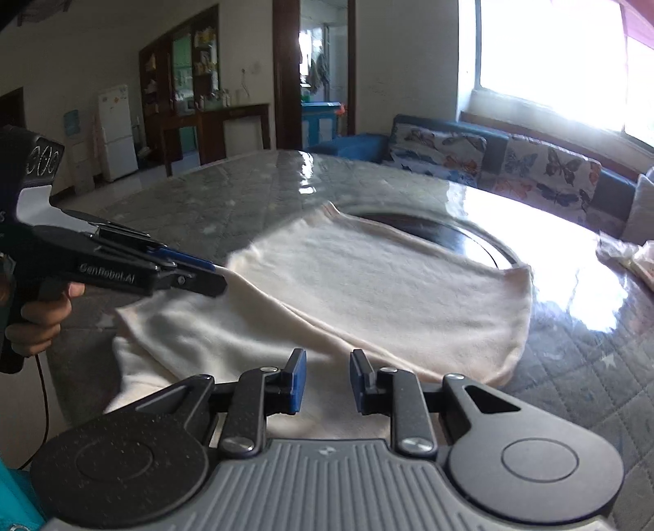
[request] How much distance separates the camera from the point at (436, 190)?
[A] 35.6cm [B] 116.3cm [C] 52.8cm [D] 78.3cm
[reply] [C] 52.8cm
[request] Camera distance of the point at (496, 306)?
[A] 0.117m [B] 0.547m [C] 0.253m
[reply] [C] 0.253m
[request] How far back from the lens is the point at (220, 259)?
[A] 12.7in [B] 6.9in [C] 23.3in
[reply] [A] 12.7in
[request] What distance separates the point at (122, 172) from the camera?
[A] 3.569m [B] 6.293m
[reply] [A] 3.569m
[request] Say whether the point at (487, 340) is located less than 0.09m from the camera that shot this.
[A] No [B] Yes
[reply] [A] No
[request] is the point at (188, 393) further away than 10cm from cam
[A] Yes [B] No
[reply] [B] No
